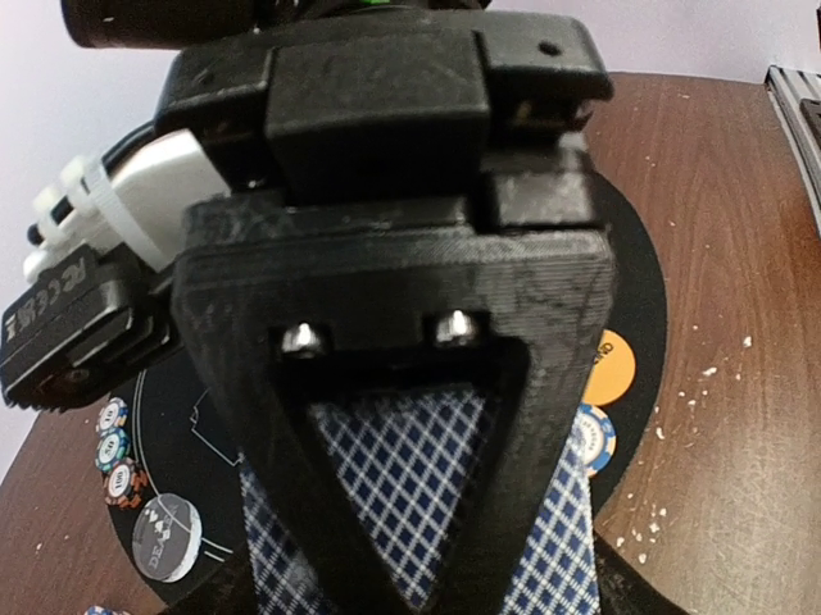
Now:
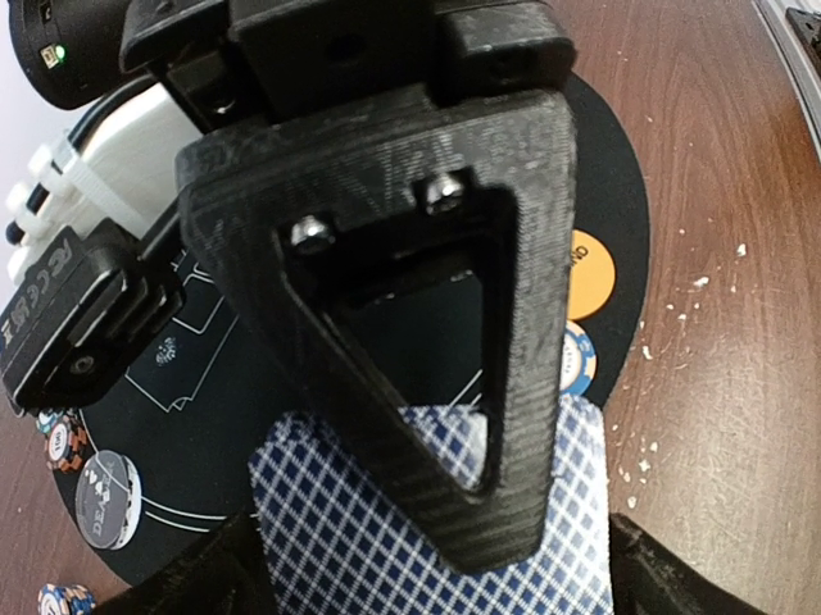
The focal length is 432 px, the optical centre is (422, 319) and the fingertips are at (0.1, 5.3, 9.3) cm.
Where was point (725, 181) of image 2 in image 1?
[736, 279]
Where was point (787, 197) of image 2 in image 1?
[791, 290]
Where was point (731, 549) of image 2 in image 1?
[729, 599]
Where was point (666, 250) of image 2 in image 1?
[680, 344]
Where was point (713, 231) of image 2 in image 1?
[723, 326]
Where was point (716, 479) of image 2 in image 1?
[716, 540]
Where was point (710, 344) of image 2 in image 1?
[715, 425]
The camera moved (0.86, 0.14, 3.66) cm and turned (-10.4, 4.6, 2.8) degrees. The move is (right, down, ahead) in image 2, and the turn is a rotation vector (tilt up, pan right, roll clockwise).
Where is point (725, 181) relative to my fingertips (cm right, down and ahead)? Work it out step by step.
Match in image 1: (736, 279)
Lens distortion: large, but it mostly cancels out here
Corrected for the turn = (736, 279) rotated by (10.4, -4.6, -2.8) degrees = (692, 188)
Parallax in x = 692 − 725 = -33 px
Pixels from centre = 692 − 422 = 270 px
Depth = (focal length × move right − pixels from centre × move ahead) ÷ parallax = (432 × 0.86 − 270 × 3.66) ÷ (-33) = (371.52 − 988.2) ÷ (-33) = -616.68 ÷ (-33) = 18.7 cm
Right of the camera ≈ 16.5 cm
Down from the camera ≈ -7.5 cm
From the fingertips = (right, down, depth) − fingertips = (16.5, -7.5, 18.7) − (0.1, 5.3, 9.3) = (16.4, -12.8, 9.4) cm
Between the fingers? no
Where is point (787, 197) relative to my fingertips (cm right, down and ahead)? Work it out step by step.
Match in image 1: (791, 290)
Lens distortion: large, but it mostly cancels out here
Corrected for the turn = (791, 290) rotated by (10.4, -4.6, -2.8) degrees = (741, 197)
Parallax in x = 741 − 787 = -46 px
Pixels from centre = 741 − 422 = 319 px
Depth = (focal length × move right − pixels from centre × move ahead) ÷ parallax = (432 × 0.86 − 319 × 3.66) ÷ (-46) = (371.52 − 1167.54) ÷ (-46) = -796.02 ÷ (-46) = 17.3 cm
Right of the camera ≈ 20.1 cm
Down from the camera ≈ -6.7 cm
From the fingertips = (right, down, depth) − fingertips = (20.1, -6.7, 17.3) − (0.1, 5.3, 9.3) = (20.0, -12.0, 8.0) cm
Between the fingers? no
